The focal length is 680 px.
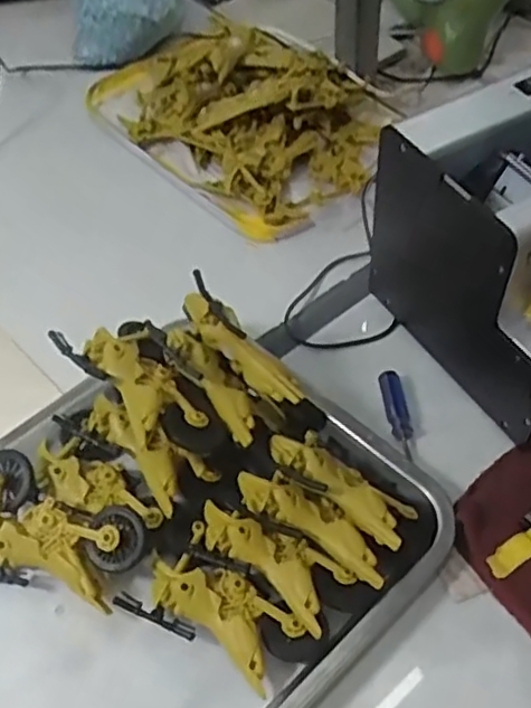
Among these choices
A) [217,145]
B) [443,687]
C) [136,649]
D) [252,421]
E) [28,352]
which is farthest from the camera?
[217,145]

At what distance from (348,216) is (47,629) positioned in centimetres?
40.5

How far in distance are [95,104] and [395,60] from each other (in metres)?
0.299

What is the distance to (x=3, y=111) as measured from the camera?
696 millimetres

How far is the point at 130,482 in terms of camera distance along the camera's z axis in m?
0.439

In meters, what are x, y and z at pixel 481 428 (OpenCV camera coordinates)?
(0.153, 0.054, 0.466)

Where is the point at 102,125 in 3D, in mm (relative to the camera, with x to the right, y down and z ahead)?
(-140, -194, 693)

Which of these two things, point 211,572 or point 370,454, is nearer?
point 211,572

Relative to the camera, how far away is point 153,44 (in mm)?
749

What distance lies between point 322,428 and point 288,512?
0.088m

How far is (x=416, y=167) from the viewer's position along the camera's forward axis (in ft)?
1.426

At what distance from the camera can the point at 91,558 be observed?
393 mm

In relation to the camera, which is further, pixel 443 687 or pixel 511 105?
pixel 511 105

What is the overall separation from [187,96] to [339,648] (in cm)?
50.3

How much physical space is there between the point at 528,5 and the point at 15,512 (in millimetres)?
735

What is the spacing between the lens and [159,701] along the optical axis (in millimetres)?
364

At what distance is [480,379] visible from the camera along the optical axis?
462mm

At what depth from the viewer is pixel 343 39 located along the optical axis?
0.683m

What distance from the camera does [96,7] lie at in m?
0.727

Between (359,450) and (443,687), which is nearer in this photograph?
(443,687)

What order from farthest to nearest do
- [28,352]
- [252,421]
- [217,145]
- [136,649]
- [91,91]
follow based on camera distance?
[91,91]
[217,145]
[28,352]
[252,421]
[136,649]

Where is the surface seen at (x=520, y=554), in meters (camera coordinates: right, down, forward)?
(0.158, 0.123, 0.391)

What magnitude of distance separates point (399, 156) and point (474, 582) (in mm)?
265
